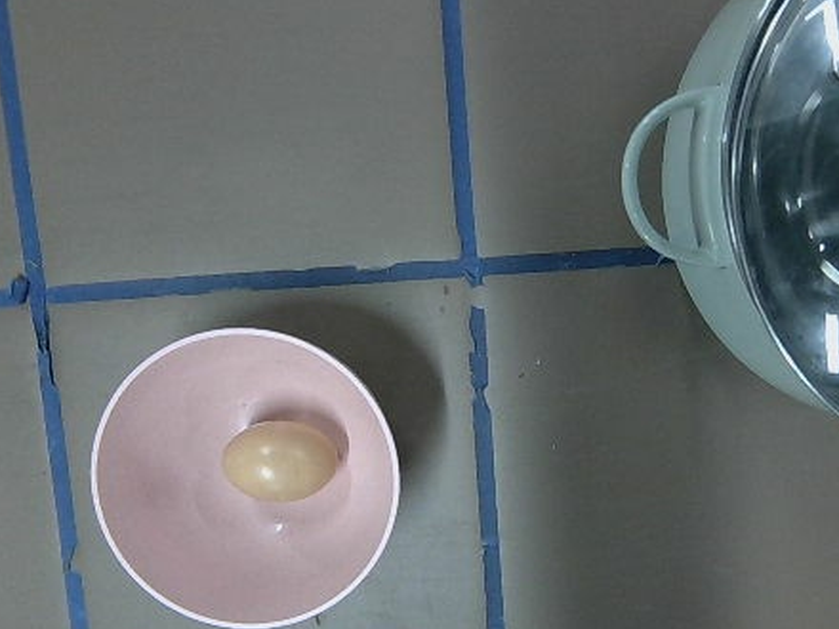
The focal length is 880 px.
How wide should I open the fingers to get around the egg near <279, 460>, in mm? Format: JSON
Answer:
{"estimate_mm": 41}
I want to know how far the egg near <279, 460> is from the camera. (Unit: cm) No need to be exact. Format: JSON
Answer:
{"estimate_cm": 45}
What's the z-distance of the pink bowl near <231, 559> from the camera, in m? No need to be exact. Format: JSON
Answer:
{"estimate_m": 0.47}
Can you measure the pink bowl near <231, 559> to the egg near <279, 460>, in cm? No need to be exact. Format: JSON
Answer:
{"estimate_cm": 7}
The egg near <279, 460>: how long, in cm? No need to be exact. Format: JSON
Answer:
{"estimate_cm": 6}
